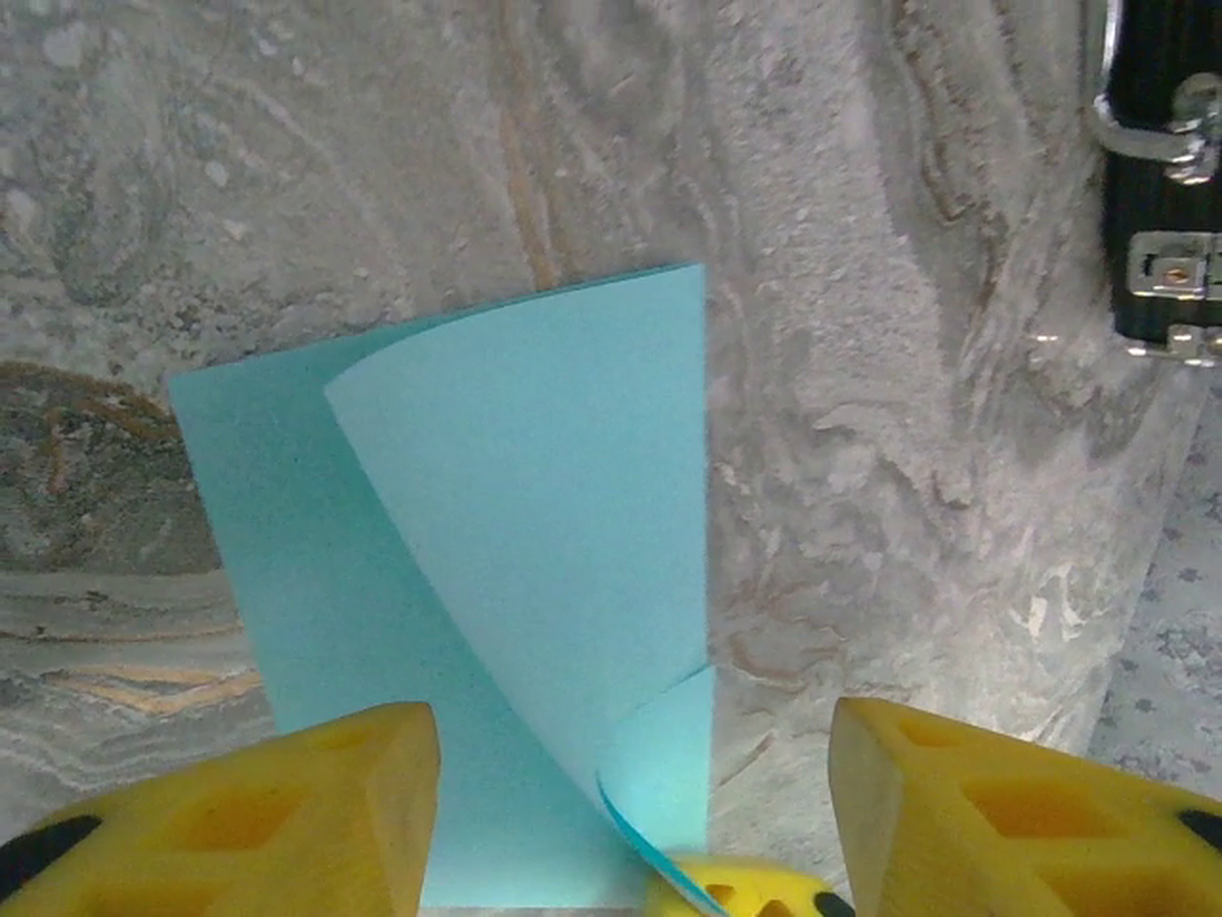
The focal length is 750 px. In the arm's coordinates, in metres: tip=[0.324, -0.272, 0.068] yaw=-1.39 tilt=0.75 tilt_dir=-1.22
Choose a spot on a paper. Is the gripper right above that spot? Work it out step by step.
Paper: pixel (455, 501)
Going straight down, the gripper lands at: (422, 587)
Offset right in the image: about 0.008 m
Offset up in the image: about 0.014 m
Image right, in the arm's axes = (cos(yaw), sin(yaw)) = (cos(-1.39), sin(-1.39)) = (0.180, -0.984)
Image up, in the arm's axes = (-sin(yaw), cos(yaw)) = (0.984, 0.180)
Move = offset right * image right + offset up * image up = 0.008 * (0.180, -0.984) + 0.014 * (0.984, 0.180) = (0.015, -0.005) m
New position = tip + move = (0.324, -0.272) + (0.015, -0.005) = (0.339, -0.277) m
Length of the move = sqrt(0.015^2 + (-0.005)^2) = 0.016 m
Lined up (within 0.02 m)? 0.016 < 0.02, so yes
